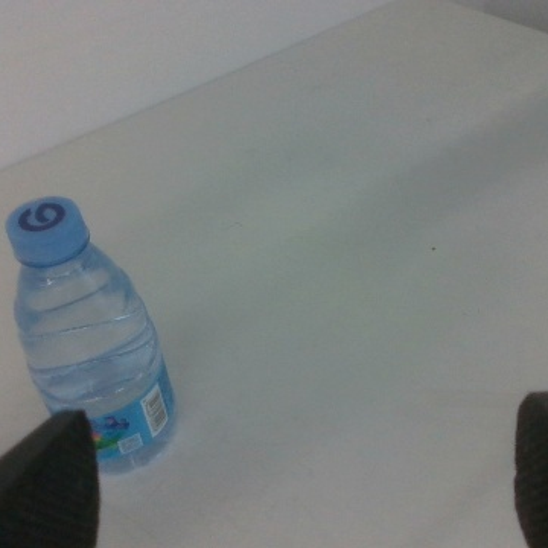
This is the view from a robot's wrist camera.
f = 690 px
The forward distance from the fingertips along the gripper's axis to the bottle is 0.182 meters.
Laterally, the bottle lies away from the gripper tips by 0.096 meters left.
